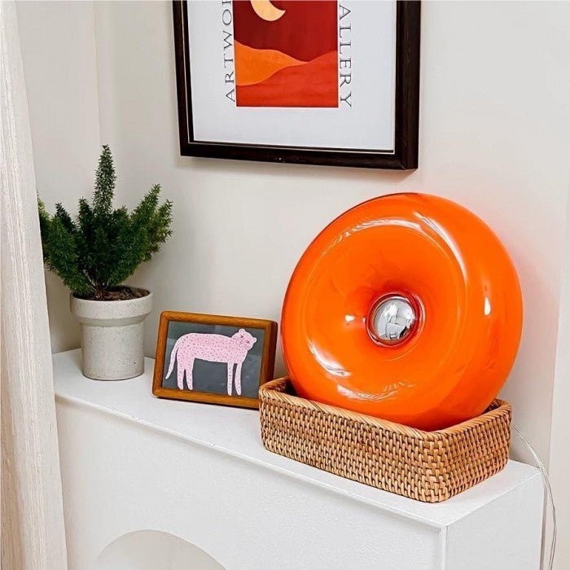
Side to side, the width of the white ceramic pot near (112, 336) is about 0.4 feet.
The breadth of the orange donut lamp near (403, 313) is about 1.0 feet.
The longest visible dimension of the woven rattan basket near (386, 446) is 1.0 feet.
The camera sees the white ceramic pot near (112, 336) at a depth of 6.7 feet.
